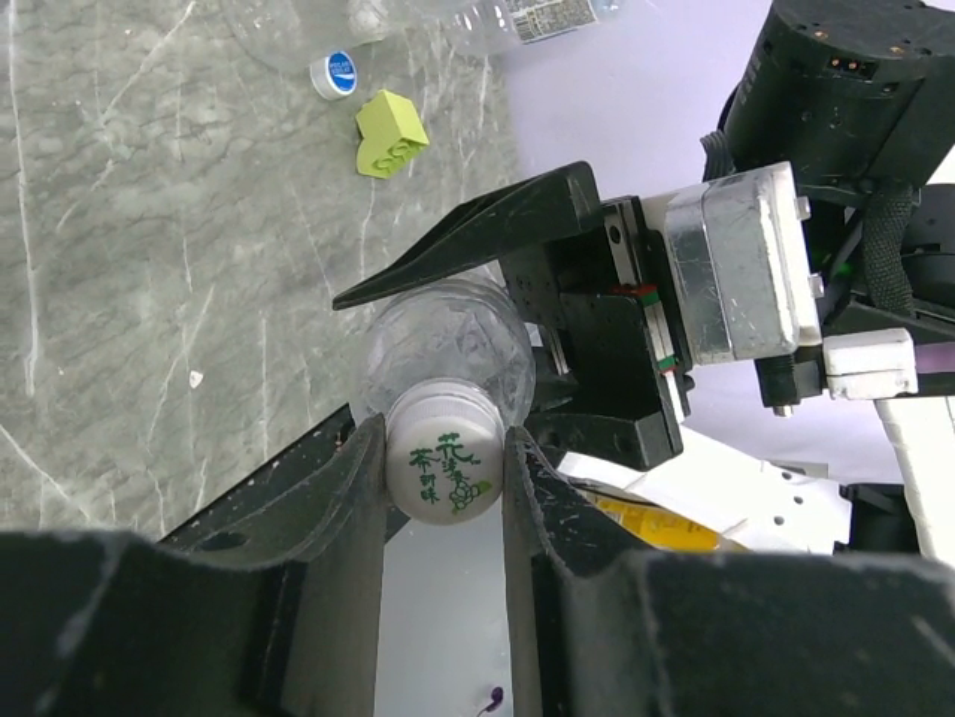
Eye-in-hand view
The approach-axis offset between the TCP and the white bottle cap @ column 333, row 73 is 12.3 inches.
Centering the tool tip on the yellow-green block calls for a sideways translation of 2.3 inches left.
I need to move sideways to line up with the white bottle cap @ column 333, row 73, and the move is 3.7 inches left.
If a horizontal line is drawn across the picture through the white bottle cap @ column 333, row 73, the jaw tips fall below it.
